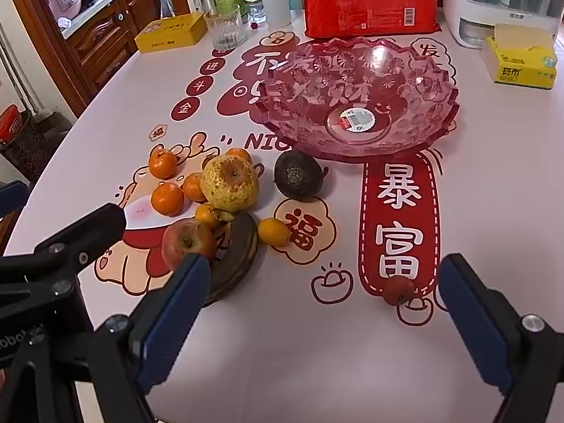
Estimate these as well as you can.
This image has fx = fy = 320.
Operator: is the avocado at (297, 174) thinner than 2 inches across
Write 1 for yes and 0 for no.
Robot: 0
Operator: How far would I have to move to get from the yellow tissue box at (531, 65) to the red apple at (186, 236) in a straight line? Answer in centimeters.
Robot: roughly 61.6 centimeters
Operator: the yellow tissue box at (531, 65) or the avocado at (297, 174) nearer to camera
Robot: the avocado
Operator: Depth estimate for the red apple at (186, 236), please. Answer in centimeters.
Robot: roughly 31.9 centimeters
